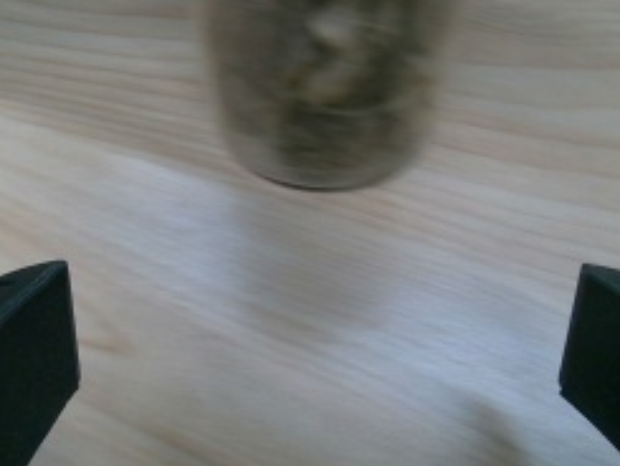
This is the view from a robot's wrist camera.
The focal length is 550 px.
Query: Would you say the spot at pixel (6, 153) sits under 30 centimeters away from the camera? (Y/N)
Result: Y
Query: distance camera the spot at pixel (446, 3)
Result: ~11.2 centimeters
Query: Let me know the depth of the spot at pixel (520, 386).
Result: ~11.6 centimeters
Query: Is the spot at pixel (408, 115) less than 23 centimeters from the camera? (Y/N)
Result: Y
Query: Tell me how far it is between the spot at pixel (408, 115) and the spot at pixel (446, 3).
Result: ~2.6 centimeters
